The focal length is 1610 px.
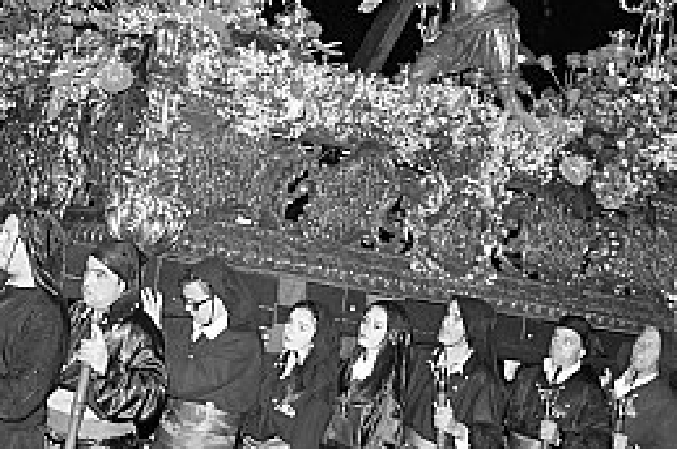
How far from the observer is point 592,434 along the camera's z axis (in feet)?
28.4

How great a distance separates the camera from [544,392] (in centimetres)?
879

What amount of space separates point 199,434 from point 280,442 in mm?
614

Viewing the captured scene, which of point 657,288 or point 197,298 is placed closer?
point 197,298

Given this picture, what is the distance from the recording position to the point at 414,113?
10.0m

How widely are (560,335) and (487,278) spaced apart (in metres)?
1.73

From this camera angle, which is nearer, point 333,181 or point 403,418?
point 403,418

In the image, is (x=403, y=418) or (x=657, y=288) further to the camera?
(x=657, y=288)

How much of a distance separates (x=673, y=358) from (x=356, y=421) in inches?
166

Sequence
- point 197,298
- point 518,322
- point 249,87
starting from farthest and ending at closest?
point 518,322
point 249,87
point 197,298

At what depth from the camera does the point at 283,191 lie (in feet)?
31.6

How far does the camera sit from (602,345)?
11407mm

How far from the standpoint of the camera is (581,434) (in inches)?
340

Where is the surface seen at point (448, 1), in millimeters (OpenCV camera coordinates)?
(884, -1803, 13019)

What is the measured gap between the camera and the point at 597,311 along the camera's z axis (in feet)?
37.5

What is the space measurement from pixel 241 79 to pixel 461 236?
204 cm

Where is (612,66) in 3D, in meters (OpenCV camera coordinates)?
(2.03, -1.17, 12.00)

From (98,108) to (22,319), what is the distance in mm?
2782

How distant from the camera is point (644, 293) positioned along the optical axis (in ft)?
38.7

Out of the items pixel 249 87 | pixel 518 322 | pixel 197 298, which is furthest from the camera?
pixel 518 322

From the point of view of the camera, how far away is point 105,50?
942cm

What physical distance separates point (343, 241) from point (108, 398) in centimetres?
325

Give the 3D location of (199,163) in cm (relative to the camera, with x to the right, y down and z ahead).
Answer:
(-78, -34, 902)
